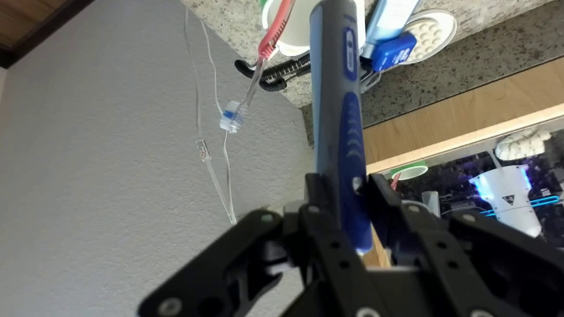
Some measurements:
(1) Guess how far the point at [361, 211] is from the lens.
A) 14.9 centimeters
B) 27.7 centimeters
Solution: A
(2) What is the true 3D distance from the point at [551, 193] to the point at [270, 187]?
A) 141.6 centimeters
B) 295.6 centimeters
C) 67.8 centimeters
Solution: A
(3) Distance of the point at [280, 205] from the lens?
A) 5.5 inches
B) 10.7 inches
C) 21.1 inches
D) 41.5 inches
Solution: C
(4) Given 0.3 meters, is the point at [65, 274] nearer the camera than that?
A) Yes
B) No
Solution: B
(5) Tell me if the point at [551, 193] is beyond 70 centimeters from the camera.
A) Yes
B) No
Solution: A
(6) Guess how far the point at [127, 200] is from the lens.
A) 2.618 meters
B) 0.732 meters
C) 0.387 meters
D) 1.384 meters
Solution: B
